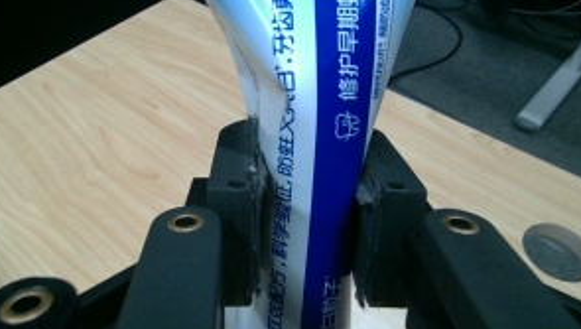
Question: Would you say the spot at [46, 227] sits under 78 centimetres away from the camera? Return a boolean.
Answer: True

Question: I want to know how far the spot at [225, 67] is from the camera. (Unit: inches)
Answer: Around 18.9 inches.

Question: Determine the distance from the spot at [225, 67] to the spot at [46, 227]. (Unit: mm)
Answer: Around 247 millimetres.

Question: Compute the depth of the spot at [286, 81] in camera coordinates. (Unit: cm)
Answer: Around 7.3 centimetres.

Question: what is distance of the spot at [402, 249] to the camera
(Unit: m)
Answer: Around 0.079 metres.

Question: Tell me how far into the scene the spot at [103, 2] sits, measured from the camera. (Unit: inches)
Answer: Around 35.6 inches.

